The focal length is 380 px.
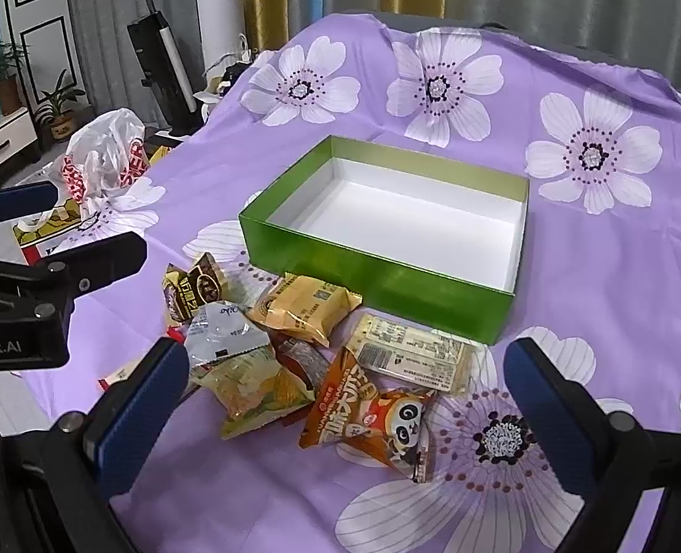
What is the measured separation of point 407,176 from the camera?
0.46 metres

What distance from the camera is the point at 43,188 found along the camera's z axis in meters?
0.17

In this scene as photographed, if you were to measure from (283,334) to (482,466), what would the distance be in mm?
191

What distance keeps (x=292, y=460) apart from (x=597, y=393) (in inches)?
10.29

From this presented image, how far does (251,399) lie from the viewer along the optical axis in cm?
25.0

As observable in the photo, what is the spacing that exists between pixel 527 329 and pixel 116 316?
1.343ft

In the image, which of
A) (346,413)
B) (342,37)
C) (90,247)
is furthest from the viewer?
(342,37)

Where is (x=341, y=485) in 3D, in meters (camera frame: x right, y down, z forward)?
(0.000, 0.148, 0.237)

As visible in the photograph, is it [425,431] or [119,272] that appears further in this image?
[425,431]

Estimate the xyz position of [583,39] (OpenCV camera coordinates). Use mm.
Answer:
(623, -584, 668)

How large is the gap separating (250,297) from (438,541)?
0.912ft

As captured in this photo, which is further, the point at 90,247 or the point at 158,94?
the point at 158,94

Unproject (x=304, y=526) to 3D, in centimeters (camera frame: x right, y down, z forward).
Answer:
(-2.5, 16.9, 21.2)

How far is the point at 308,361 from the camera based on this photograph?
300 mm

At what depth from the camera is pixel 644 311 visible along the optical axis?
1.030ft

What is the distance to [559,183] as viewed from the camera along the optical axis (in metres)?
0.50

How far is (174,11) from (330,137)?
52.14 inches

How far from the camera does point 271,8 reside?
1.02m

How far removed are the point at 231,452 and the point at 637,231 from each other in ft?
1.78

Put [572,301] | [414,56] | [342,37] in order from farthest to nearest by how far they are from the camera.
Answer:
[342,37], [414,56], [572,301]

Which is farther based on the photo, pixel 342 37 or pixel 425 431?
pixel 342 37

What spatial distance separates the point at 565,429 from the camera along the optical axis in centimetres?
7.2

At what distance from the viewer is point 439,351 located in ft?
0.98
